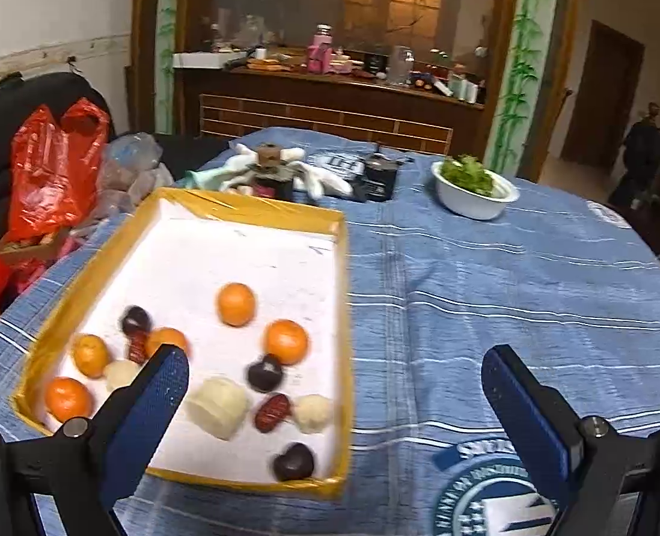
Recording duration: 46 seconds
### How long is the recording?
46 seconds

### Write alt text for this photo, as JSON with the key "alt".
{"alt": "A gripper above a blue cloth, with a shallow yellow-edged box of orange fruit and other items beside it."}

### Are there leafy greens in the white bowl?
Yes, the white bowl holds leafy greens.

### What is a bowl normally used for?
A bowl is normally used for holding or serving food.

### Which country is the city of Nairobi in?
Kenya

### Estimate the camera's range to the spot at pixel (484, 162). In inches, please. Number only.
55.3

